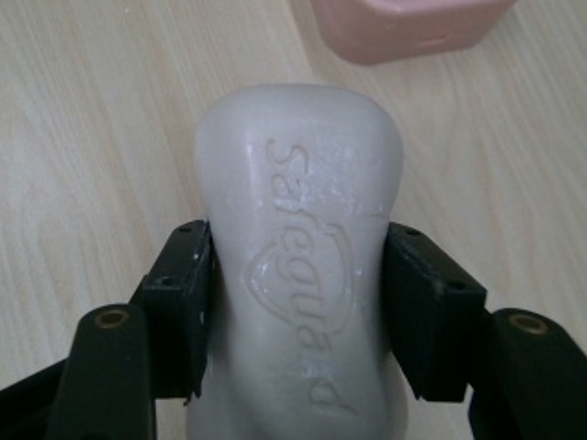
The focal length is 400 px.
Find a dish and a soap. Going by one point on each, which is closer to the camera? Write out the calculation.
Dish: pixel (406, 28), depth: about 16.1 cm
Soap: pixel (298, 248), depth: about 7.1 cm
Compare the depths: 7.1 < 16.1
Closer to the camera: soap
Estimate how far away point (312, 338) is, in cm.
6.9
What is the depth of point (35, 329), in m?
0.148
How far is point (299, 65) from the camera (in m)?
0.180
